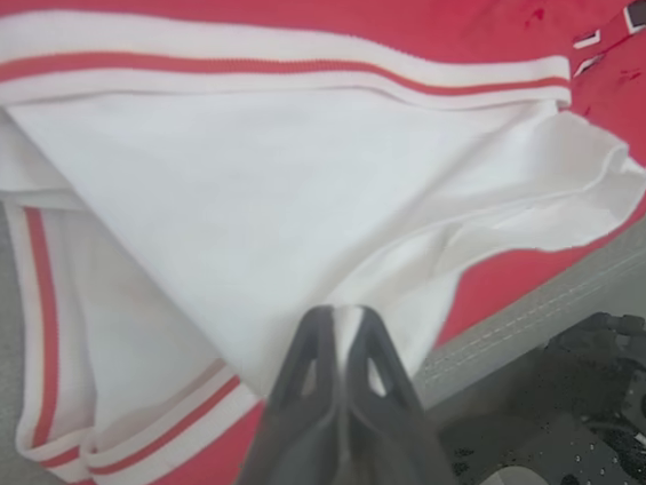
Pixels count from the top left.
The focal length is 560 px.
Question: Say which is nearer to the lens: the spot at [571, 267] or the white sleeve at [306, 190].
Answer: The white sleeve at [306, 190], I think.

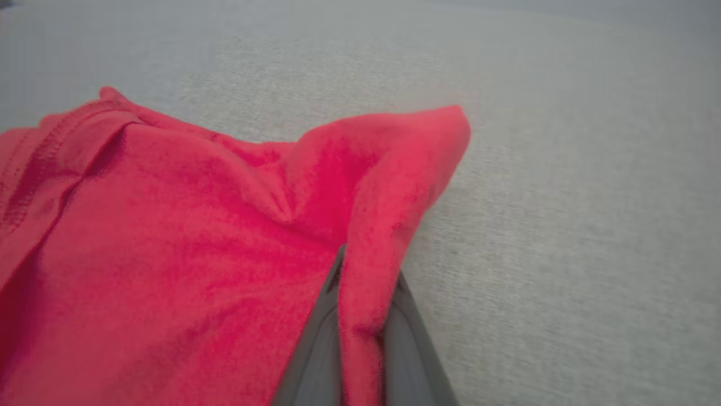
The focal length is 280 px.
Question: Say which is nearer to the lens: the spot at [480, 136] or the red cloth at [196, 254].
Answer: The red cloth at [196, 254], I think.

